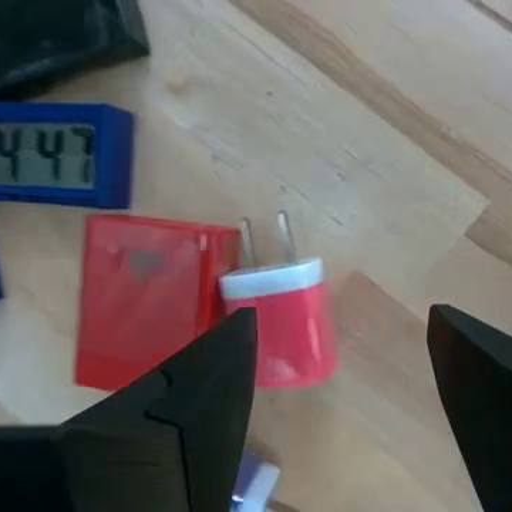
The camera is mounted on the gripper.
**To get the tool pointing straight at the larger red charger at (158, 262), which way do I go and by how much?
A) right 2 inches, then up 0 inches
B) left 2 inches, then up 0 inches**
B

